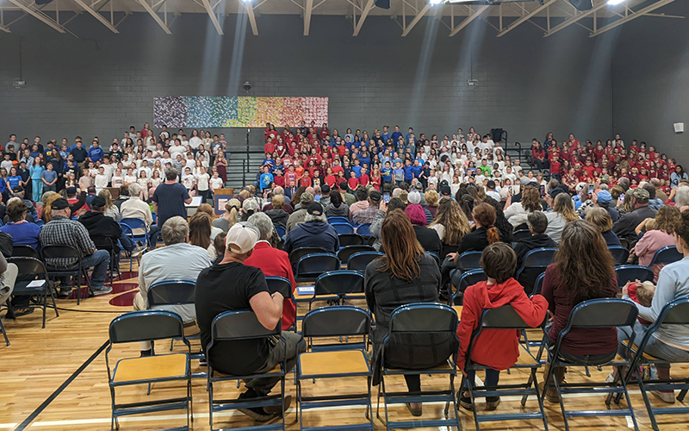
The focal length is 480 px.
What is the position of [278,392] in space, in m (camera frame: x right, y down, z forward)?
(-0.45, 1.22, 3.31)

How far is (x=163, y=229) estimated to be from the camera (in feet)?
12.2

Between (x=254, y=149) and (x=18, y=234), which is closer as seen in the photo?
(x=18, y=234)

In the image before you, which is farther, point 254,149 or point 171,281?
point 254,149

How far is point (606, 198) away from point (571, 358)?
3.79 metres

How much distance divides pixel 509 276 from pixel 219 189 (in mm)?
11250

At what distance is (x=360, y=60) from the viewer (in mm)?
17375

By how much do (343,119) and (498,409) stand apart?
15.3 metres

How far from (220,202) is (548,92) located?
1305cm

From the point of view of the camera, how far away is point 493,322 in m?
2.68

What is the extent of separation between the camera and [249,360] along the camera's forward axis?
8.89ft

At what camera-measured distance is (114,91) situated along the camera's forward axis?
16484 millimetres

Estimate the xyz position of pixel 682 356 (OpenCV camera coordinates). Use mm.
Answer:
(2009, 837, 2867)

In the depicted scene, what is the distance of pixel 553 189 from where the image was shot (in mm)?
8508

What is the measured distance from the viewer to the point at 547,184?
1354cm

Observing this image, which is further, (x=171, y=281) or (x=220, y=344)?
(x=171, y=281)

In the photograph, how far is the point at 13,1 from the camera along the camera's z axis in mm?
12312

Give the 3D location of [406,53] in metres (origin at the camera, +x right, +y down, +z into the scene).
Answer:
(2.27, -5.87, 17.55)

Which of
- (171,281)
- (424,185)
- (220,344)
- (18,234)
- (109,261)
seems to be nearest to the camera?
(220,344)

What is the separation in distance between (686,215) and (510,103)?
1607 centimetres

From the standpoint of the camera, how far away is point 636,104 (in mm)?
16906

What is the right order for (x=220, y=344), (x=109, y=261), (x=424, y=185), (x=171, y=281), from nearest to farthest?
1. (x=220, y=344)
2. (x=171, y=281)
3. (x=109, y=261)
4. (x=424, y=185)

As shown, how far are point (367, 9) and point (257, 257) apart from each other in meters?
11.3
